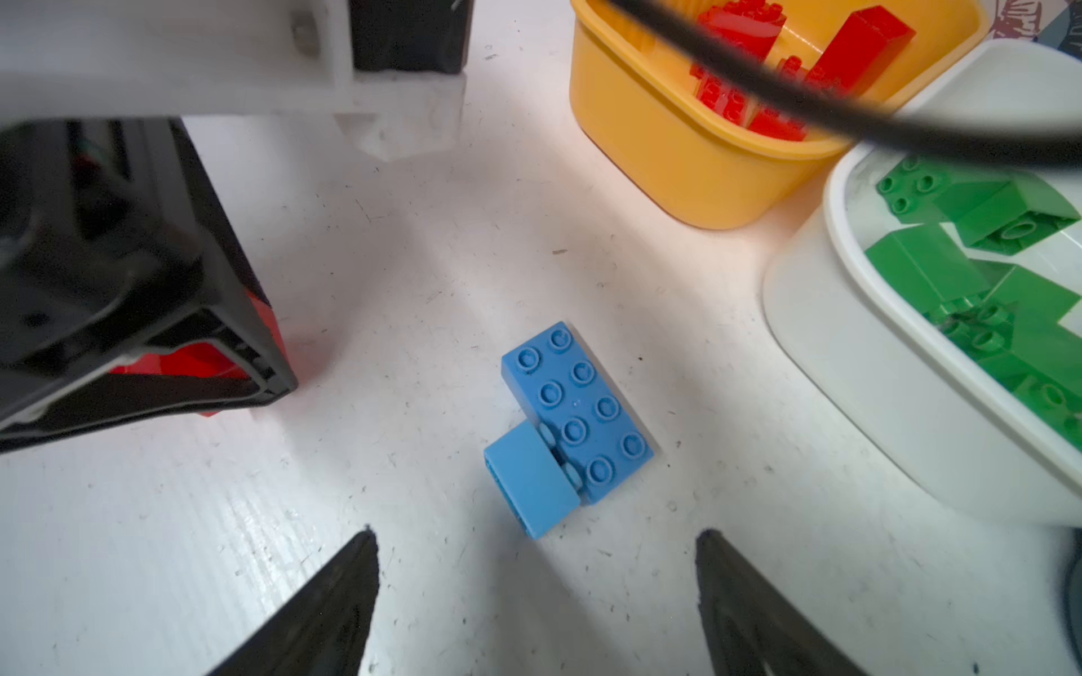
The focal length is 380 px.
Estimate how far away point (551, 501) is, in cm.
12.5
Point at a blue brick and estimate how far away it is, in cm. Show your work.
Pixel: (561, 390)
Opposite edges: (528, 340), (623, 480)
Span in the image = sqrt((623 - 528)^2 + (480 - 340)^2) = 169 px
True span ≈ 6.3 cm
Distance from the camera = focal length * true span / span in the image = 380 * 6.3 / 169 = 14.2 cm
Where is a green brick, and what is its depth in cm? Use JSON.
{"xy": [918, 259], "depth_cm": 18.0}
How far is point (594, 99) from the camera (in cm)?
20.9
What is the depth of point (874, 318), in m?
0.138
